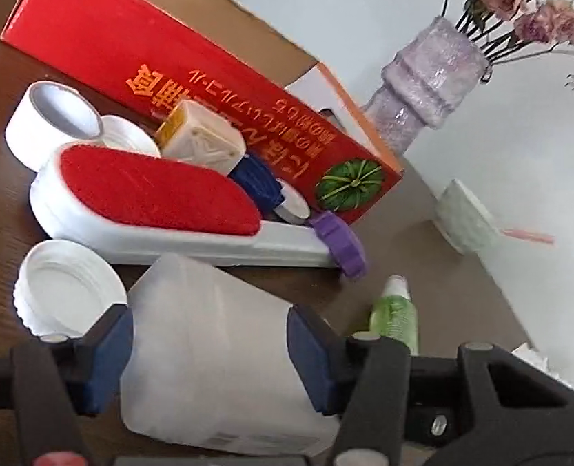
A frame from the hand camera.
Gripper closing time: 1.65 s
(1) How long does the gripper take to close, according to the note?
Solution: 1.65 s
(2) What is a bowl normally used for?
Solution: A bowl is normally used to hold food or liquids.
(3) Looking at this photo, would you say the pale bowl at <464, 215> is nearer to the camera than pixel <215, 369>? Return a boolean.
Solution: False
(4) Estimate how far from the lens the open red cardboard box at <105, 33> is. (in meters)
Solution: About 0.276 m.
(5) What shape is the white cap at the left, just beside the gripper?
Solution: It is round, like a short cylinder.
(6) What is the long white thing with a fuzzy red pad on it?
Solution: It looks like a lint brush with a handle.
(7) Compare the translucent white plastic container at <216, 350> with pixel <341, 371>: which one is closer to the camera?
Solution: Pixel <341, 371>.
